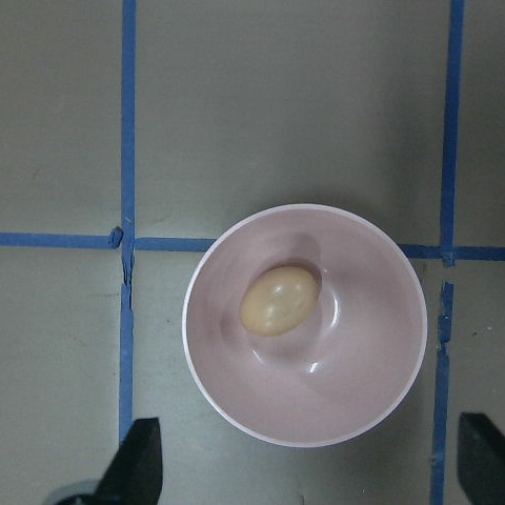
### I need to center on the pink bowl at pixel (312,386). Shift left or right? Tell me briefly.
Right.

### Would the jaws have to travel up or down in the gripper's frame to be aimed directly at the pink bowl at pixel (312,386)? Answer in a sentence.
Move the gripper down.

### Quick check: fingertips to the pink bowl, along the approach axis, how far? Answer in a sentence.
It's 184 millimeters.

